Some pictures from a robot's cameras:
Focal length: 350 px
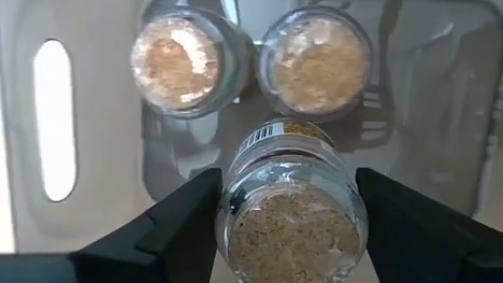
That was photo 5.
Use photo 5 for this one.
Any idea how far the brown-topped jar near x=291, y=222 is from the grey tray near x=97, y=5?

Approximately 6 in.

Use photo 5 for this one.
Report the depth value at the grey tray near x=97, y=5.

Approximately 7 in.

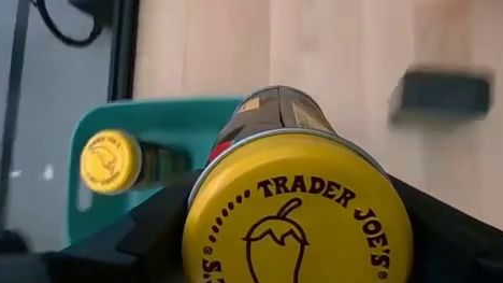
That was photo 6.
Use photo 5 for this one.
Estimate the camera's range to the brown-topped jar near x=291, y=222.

Approximately 3 in.

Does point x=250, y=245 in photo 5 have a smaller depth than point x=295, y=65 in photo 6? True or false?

True.

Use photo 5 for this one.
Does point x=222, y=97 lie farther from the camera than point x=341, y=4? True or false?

False.

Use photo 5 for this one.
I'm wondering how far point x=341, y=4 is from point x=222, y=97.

Approximately 3 in.

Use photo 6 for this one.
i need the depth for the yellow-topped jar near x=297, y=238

Approximately 3 in.

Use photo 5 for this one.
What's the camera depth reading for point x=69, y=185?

Approximately 8 in.

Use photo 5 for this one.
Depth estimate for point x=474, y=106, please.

Approximately 7 in.

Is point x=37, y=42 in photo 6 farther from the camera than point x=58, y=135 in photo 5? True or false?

True.

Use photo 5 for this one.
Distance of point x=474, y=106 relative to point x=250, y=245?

Approximately 6 in.

